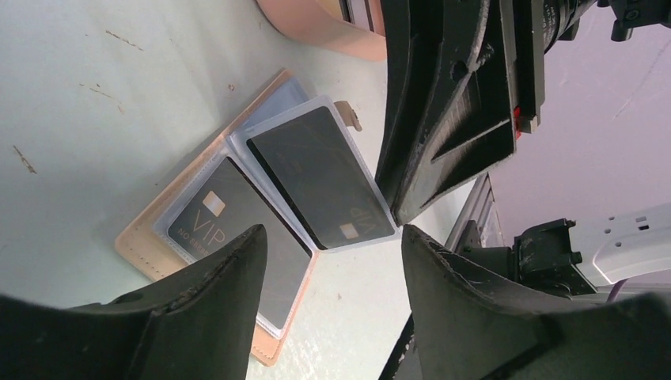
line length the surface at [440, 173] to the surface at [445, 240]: 11.8 inches.
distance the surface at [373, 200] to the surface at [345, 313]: 4.6 inches.
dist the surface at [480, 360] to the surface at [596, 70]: 27.0 inches.
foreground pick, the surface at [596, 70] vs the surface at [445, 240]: The surface at [445, 240].
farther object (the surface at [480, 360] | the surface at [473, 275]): The surface at [473, 275].
